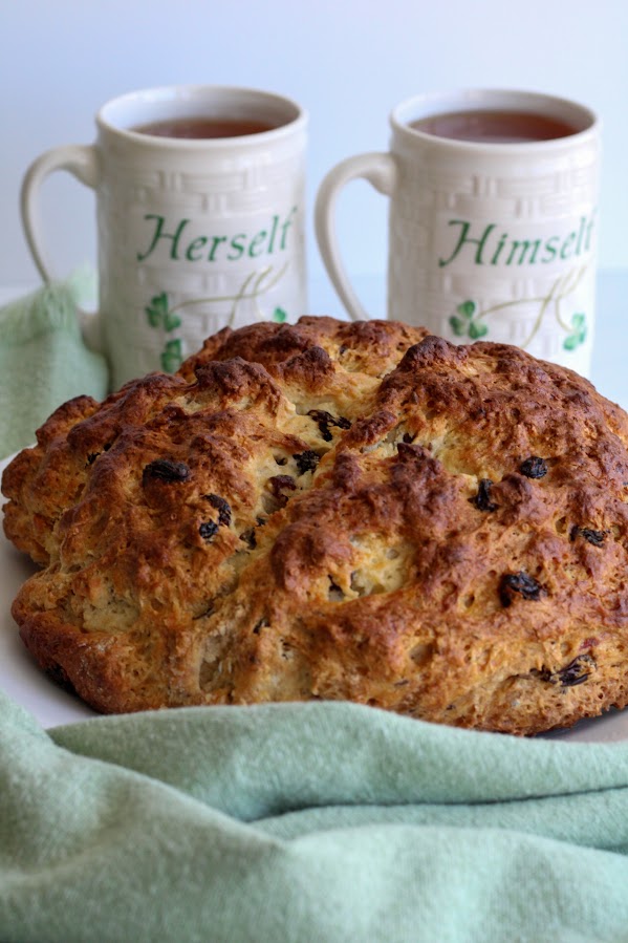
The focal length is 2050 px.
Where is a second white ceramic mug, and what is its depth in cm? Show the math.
Position in the image: (186, 220)
Edge pixels: (116, 386), (240, 88)
Apparent span = sqrt((240 - 116)^2 + (386 - 88)^2) = 323 px
Actual span ≈ 12.1 cm
Depth = focal length * actual span / apparent span = 2050 * 12.1 / 323 = 76.8 cm
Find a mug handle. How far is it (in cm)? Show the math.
Position in the image: (30, 211)
Edge pixels: (53, 148), (91, 347)
Apparent span = sqrt((91 - 53)^2 + (347 - 148)^2) = 203 px
Actual span ≈ 8.0 cm
Depth = focal length * actual span / apparent span = 2050 * 8.0 / 203 = 80.8 cm
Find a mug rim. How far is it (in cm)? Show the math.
Position in the image: (196, 98)
Edge pixels: (95, 116), (307, 114)
Apparent span = sqrt((307 - 95)^2 + (116 - 114)^2) = 212 px
Actual span ≈ 8.2 cm
Depth = focal length * actual span / apparent span = 2050 * 8.2 / 212 = 79.3 cm
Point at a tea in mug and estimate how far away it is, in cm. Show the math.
Position in the image: (495, 126)
Edge pixels: (411, 124), (577, 128)
Apparent span = sqrt((577 - 411)^2 + (128 - 124)^2) = 166 px
Actual span ≈ 6.5 cm
Depth = focal length * actual span / apparent span = 2050 * 6.5 / 166 = 80.3 cm
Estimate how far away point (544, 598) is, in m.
0.550
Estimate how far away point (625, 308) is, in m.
0.934
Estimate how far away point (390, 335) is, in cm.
62.8
